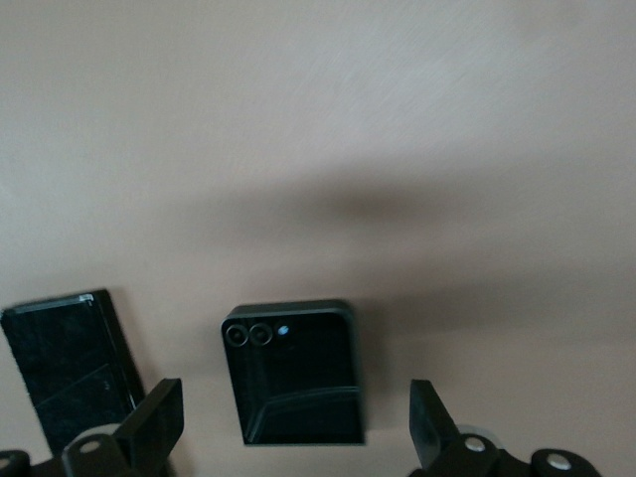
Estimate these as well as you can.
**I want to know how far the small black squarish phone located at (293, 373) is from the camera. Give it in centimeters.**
21 cm

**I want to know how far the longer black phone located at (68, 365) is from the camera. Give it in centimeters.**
24 cm

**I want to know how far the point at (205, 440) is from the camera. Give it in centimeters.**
25 cm

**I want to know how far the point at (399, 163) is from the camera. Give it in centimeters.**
19 cm

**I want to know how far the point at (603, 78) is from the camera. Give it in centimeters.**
17 cm

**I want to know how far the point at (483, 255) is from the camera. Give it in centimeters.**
19 cm

